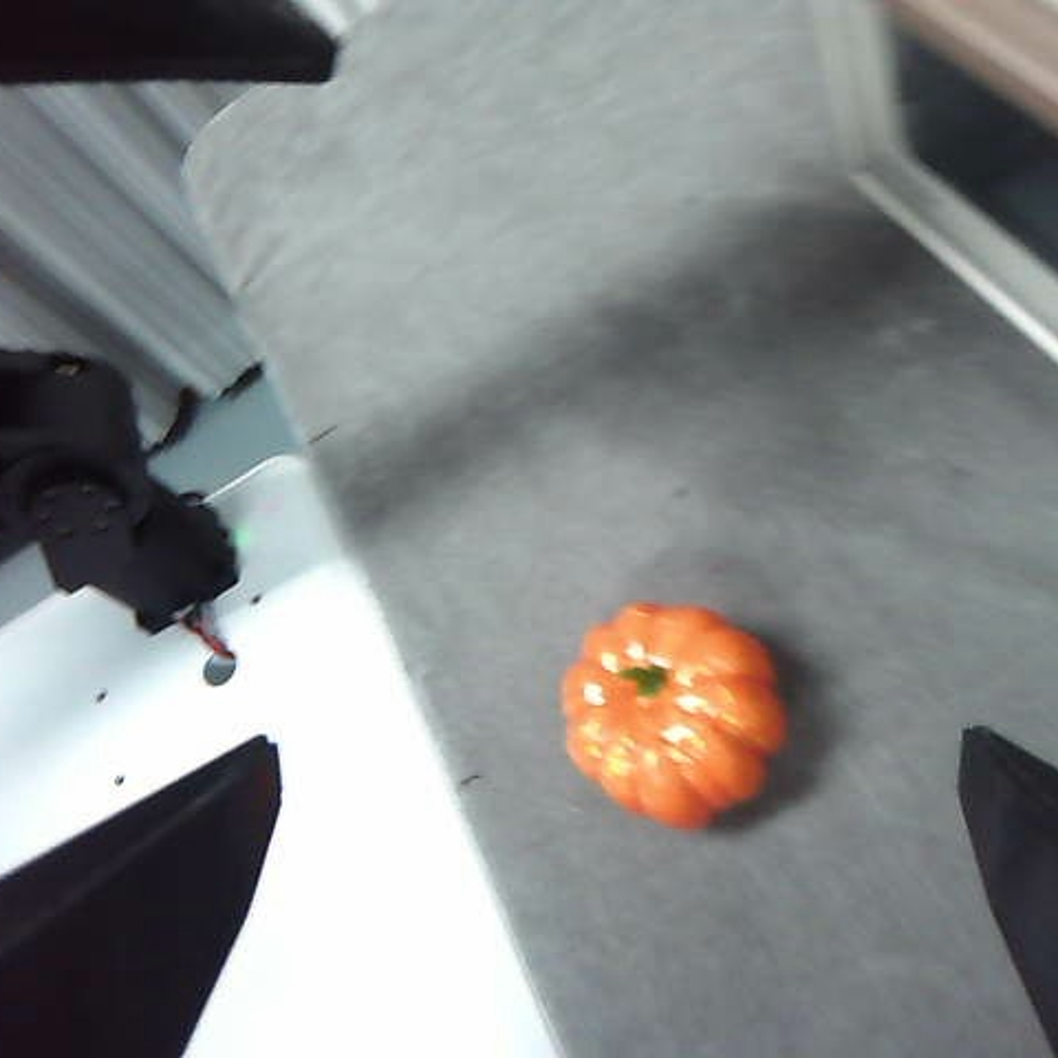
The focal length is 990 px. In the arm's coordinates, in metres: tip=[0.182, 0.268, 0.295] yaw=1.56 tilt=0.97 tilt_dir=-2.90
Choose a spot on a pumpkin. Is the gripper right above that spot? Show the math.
Pumpkin: at (673, 710)
Spot straight below the gripper: (885, 1012)
Gap right in the picture ≈ -0.056 m
Gap up in the picture ≈ 0.093 m
Picture right, in the arm's axes = (cos(yaw), sin(yaw)) = (cos(1.56), sin(1.56)) = (0.011, 1.000)
Picture up, in the arm's axes = (-sin(yaw), cos(yaw)) = (-1.000, 0.011)
Move = gap right · picture right + gap up · picture up = -0.056 · (0.011, 1.000) + 0.093 · (-1.000, 0.011) = (-0.094, -0.055) m
Target = tip + move = (0.182, 0.268) + (-0.094, -0.055) = (0.088, 0.213) m
Distance to move = √((-0.094)² + (-0.055)²) = 0.109 m
Lined up (within 0.02 m)? 0.109 ≥ 0.02, so no
